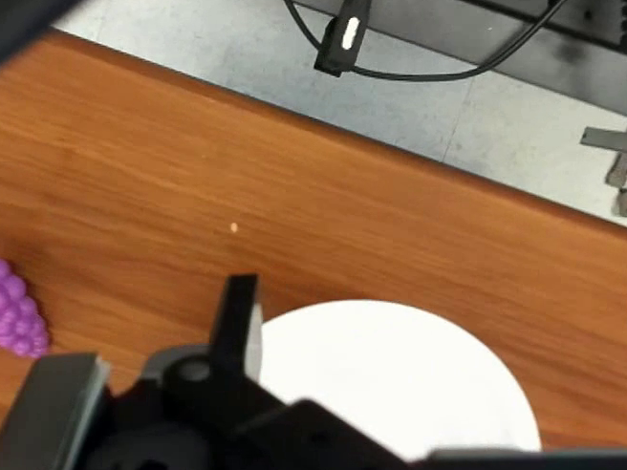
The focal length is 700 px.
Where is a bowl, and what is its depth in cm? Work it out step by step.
Location: (389, 367)
Edges: (275, 317), (541, 444)
Apparent size = √((541 − 275)² + (444 − 317)²) = 295 px
True size ≈ 16.5 cm
Distance = focal length × true size / apparent size = 700 × 16.5 / 295 = 39.2 cm
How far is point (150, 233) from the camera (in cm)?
43.1
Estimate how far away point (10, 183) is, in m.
0.423
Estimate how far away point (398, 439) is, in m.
0.456
